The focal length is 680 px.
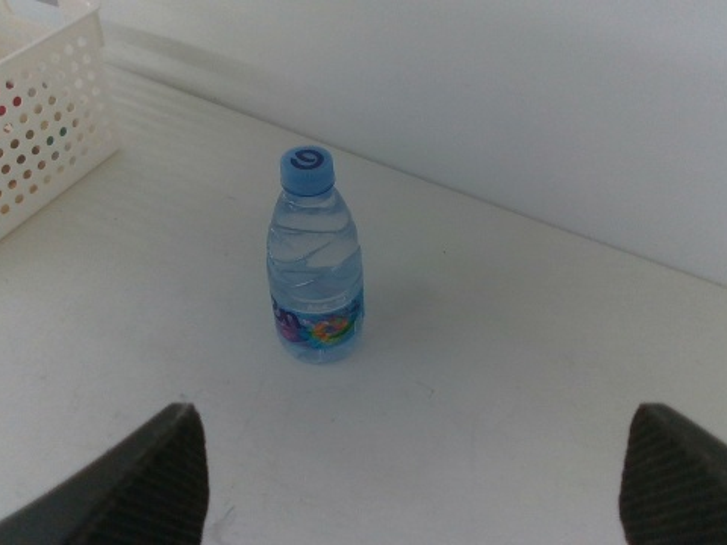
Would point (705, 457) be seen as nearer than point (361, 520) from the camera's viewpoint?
Yes

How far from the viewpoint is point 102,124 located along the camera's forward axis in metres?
0.652

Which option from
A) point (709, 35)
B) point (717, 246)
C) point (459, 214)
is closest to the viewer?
point (709, 35)

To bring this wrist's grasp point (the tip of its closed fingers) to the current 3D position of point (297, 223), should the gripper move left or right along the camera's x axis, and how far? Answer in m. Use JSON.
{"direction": "left", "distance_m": 0.049}

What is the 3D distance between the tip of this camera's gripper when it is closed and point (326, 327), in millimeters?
351

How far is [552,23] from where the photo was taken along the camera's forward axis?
0.506 meters

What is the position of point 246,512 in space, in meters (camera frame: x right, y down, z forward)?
(-0.072, 0.148, 0.423)

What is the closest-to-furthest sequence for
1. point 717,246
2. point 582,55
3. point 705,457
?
point 705,457
point 582,55
point 717,246

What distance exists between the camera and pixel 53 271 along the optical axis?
1.852 feet

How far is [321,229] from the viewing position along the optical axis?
16.67 inches

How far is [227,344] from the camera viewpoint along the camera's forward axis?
0.516 m

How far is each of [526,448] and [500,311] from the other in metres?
0.125

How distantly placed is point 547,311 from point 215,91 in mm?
429

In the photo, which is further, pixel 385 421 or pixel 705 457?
pixel 385 421

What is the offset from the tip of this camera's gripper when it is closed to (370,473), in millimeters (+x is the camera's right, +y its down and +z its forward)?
(-4, 97, 325)

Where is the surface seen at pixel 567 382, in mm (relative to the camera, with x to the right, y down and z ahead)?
(149, 80, 499)

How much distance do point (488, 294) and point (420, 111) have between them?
18.1cm

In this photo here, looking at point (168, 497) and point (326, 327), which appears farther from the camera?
point (326, 327)

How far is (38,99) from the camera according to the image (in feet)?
1.869

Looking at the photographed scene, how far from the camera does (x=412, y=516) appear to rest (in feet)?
1.387

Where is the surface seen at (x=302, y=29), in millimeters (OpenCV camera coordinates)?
(-56, -222, 628)

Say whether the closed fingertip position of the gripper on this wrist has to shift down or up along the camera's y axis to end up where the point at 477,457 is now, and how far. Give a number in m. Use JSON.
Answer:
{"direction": "down", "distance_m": 0.090}

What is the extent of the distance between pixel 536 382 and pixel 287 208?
22.5 cm

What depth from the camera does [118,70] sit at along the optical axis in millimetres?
798

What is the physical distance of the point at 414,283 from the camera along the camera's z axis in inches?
22.32

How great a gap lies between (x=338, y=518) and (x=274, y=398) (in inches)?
3.92
